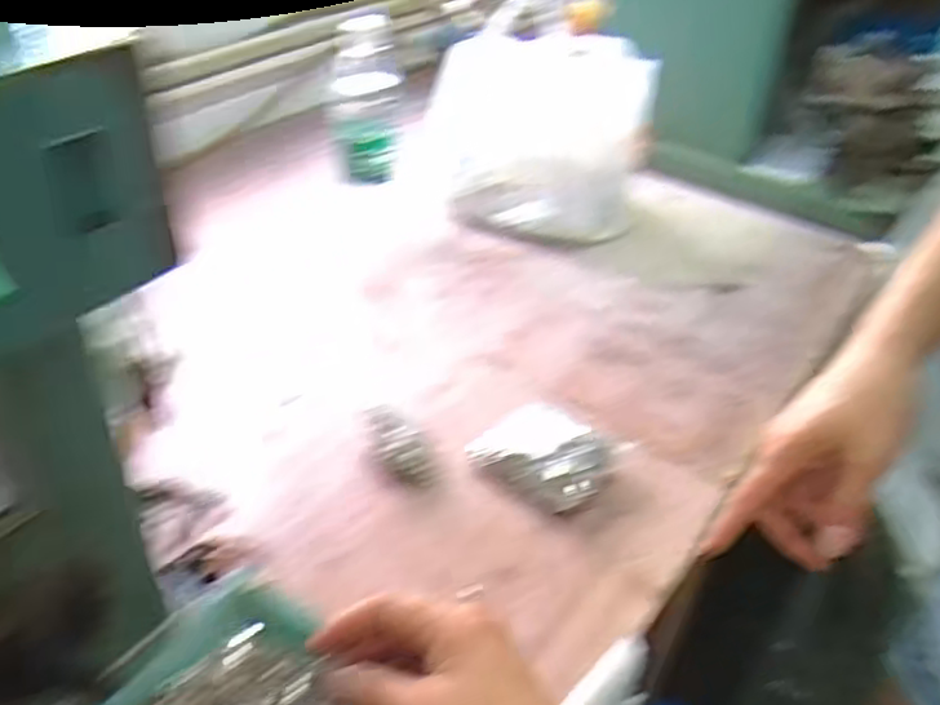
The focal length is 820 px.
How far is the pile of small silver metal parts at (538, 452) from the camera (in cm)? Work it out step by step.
Edge pixels: (494, 424), (599, 492)
Physical size ≈ 9.7 cm
Size in the image = √((599 − 494)² + (492 − 424)²) = 125 px
Distance = focal length × physical size / size in the image = 820 × 9.7 / 125 = 63.6 cm
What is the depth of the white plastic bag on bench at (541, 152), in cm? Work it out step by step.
Edge pixels: (422, 130), (647, 130)
Physical size ≈ 24.8 cm
Size in the image = 647 − 422 = 225 px
Distance = focal length × physical size / size in the image = 820 × 24.8 / 225 = 90.4 cm
